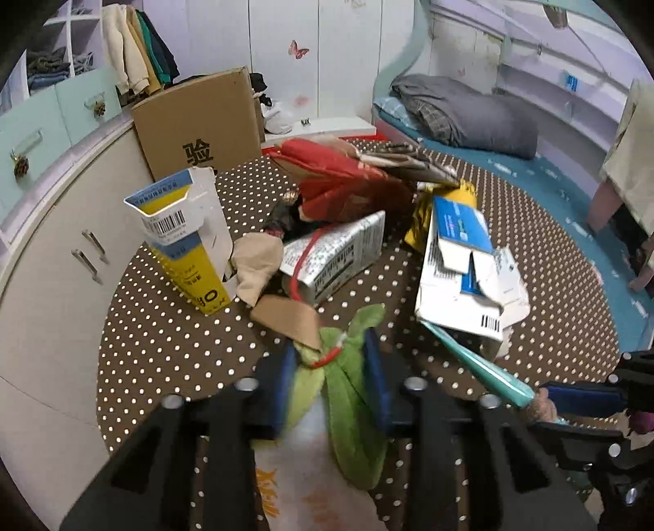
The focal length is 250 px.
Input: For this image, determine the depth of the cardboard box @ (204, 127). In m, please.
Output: Maybe 0.701 metres.
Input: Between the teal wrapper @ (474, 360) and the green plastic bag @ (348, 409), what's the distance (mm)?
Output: I get 60 millimetres.
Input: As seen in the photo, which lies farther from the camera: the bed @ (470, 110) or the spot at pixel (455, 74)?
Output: The spot at pixel (455, 74) is deeper.
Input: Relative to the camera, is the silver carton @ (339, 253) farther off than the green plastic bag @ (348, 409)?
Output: yes
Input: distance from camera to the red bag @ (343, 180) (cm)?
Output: About 13.5 centimetres from the camera.
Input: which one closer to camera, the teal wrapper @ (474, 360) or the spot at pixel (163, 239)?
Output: I'd say the teal wrapper @ (474, 360).
